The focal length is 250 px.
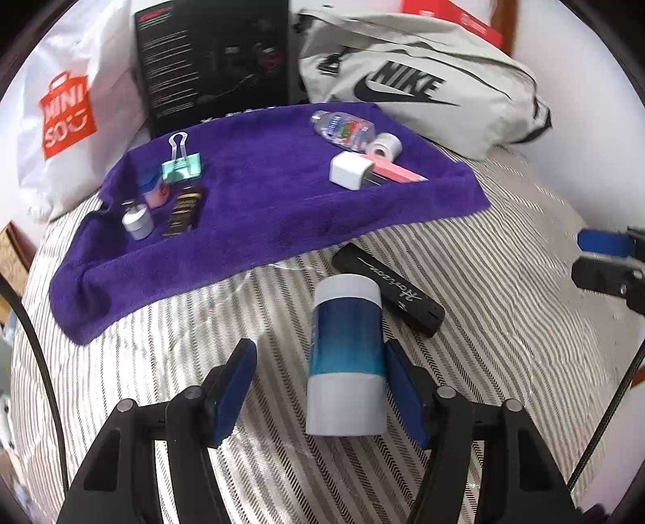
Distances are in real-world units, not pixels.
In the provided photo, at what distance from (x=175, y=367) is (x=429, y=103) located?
38.1 centimetres

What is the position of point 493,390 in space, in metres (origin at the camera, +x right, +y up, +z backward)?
(0.109, -0.069, -0.114)

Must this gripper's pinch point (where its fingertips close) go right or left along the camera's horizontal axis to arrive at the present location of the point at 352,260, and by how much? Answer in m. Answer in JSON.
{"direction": "right", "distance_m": 0.021}

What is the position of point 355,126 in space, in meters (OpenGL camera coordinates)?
(0.039, 0.162, -0.223)

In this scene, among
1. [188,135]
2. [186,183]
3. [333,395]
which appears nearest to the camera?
[333,395]

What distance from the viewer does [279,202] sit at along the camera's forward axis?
192 millimetres

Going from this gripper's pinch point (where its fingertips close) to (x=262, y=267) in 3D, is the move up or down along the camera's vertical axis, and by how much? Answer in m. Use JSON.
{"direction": "up", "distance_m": 0.043}

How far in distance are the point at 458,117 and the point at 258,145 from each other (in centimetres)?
26.2

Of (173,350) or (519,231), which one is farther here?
(519,231)

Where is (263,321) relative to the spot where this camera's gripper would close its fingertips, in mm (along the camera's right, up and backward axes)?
(-32, 11, -10)

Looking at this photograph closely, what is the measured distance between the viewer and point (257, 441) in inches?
4.04

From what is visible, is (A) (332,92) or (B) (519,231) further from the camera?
(A) (332,92)

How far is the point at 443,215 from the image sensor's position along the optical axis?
0.19 metres

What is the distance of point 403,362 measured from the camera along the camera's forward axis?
9.1 cm

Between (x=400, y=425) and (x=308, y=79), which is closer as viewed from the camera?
(x=400, y=425)

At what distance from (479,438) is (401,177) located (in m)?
0.21

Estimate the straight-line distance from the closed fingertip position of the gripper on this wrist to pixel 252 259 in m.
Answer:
0.07

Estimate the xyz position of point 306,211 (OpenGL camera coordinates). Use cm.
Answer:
(-0.7, 4.1, -14.3)

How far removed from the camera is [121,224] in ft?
0.55

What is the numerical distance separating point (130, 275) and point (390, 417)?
0.17 m

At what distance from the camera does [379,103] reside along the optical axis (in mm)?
268

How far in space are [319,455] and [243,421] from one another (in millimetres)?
42

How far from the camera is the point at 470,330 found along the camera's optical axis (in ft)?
0.45

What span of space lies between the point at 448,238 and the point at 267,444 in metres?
0.20

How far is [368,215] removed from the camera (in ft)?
0.54

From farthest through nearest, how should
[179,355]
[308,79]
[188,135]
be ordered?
[308,79], [188,135], [179,355]

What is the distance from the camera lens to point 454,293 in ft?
0.51
